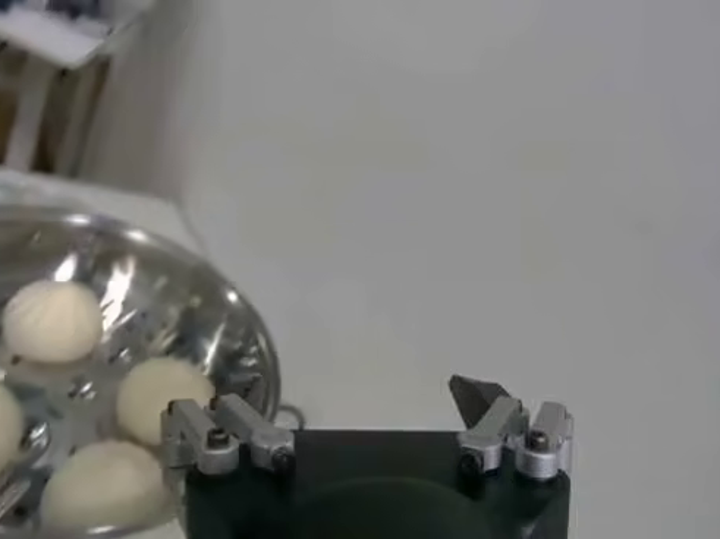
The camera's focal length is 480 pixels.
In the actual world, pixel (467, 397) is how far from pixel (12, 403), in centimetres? Roughly 31.1 centimetres.
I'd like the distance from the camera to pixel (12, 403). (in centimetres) Roughly 32.0 centimetres.
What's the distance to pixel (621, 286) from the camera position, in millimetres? Roughly 364 millimetres.
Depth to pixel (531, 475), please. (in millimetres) Roughly 151 millimetres.
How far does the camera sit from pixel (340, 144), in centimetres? Roughly 65.9 centimetres.
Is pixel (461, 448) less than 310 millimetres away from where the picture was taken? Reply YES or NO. YES.
